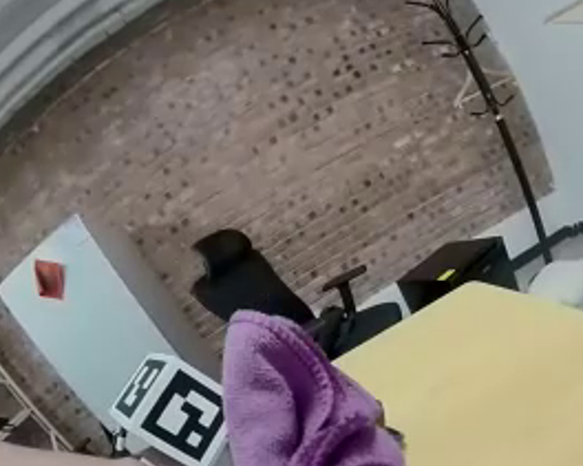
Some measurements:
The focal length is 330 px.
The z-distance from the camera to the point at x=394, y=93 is 2.02 meters.
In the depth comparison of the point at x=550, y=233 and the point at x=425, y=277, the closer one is the point at x=425, y=277.
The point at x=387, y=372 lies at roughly 0.50 meters from the camera.
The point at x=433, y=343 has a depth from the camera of 0.52 meters.
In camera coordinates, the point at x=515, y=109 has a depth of 2.11 meters.
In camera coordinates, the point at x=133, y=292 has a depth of 1.34 meters.
